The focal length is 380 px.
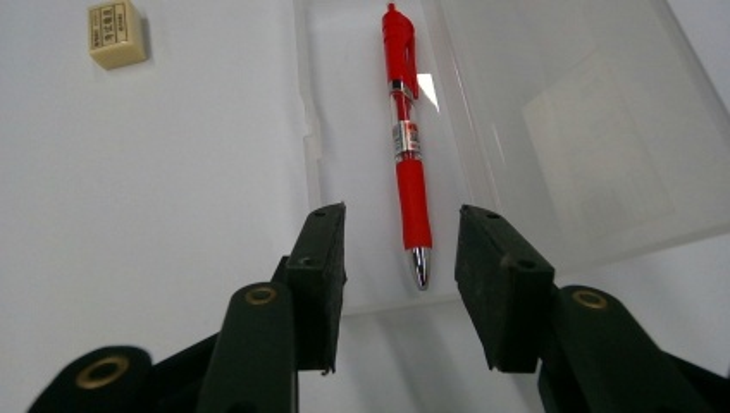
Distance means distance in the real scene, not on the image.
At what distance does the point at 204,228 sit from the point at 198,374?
0.375ft

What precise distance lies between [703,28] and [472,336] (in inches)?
7.93

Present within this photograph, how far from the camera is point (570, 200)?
0.120 meters

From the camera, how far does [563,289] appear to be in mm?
70

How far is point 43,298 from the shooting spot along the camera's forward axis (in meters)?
0.159

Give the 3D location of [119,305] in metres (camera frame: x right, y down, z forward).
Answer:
(-0.103, 0.042, 0.157)

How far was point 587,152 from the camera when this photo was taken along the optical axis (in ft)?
0.374

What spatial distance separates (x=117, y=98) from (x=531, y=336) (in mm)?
216

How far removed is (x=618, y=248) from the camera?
104 mm

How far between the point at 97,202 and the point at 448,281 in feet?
0.538

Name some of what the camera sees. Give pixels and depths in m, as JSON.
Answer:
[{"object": "red retractable pen", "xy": [408, 155], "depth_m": 0.161}]

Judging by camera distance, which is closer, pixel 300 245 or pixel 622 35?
pixel 300 245

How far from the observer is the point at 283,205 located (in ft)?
0.555

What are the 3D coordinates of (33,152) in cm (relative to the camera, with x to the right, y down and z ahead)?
(-16.4, -2.7, 18.4)

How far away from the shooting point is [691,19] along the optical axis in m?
0.196

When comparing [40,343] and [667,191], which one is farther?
[40,343]

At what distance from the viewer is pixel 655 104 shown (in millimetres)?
96

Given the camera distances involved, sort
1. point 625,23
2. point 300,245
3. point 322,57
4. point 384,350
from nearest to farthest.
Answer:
point 300,245 → point 625,23 → point 384,350 → point 322,57
